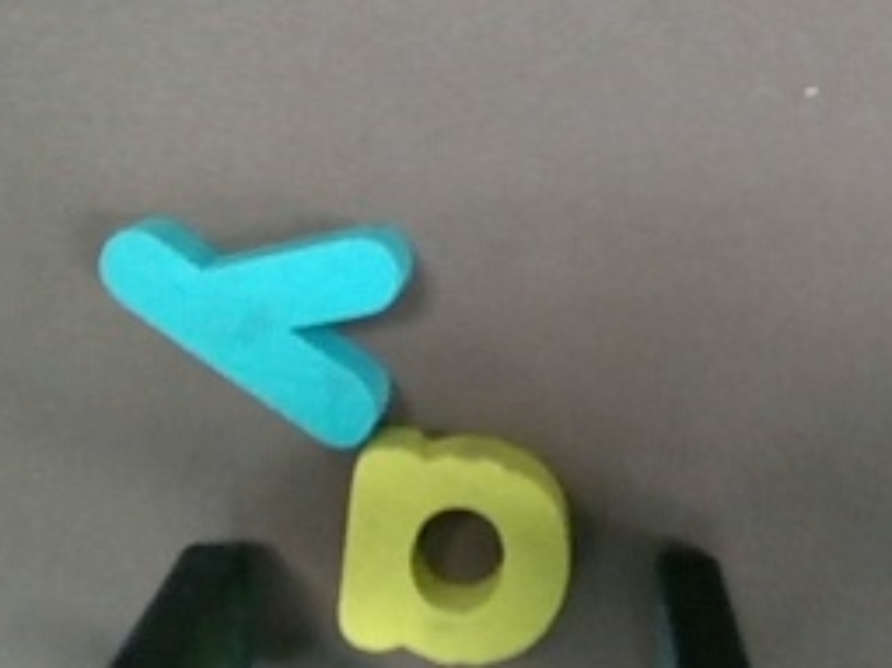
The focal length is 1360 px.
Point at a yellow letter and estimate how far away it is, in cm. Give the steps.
Location: (400, 603)
Edges: (447, 663), (467, 440)
Size in the image = sqrt((467 - 447)**2 + (663 - 440)**2) = 224 px
True size ~ 2.5 cm
Depth = focal length * true size / size in the image = 1360 * 2.5 / 224 = 15.2 cm
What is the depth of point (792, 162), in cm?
14.9
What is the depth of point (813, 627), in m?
0.15
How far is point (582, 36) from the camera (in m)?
0.15
